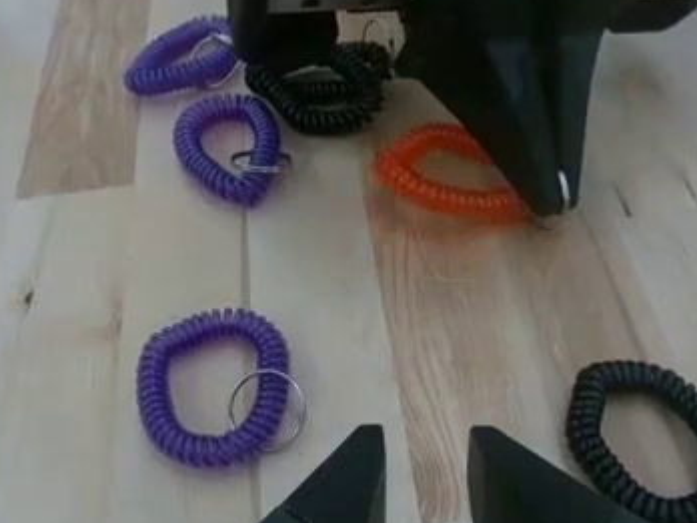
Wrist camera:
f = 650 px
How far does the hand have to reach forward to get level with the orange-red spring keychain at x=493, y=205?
About 135 mm.
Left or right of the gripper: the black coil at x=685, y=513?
Confirmed: right.
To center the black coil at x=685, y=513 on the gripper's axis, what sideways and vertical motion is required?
Move 73 mm right and 48 mm down.
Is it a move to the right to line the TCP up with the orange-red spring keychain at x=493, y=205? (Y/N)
Y
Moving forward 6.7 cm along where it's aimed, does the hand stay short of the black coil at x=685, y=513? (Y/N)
N
